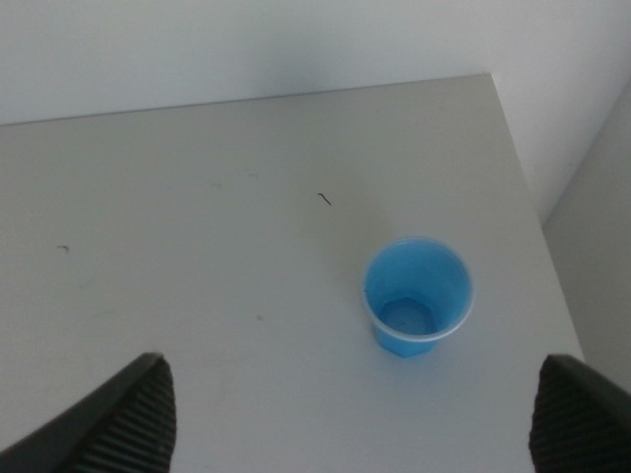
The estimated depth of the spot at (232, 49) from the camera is 49.5 centimeters.
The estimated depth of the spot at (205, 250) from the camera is 48.2 centimeters.
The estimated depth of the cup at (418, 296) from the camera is 44.1 centimeters.
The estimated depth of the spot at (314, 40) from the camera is 49.7 centimeters.
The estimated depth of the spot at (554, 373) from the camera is 10.8 centimeters.
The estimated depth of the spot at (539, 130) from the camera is 65.6 centimeters.
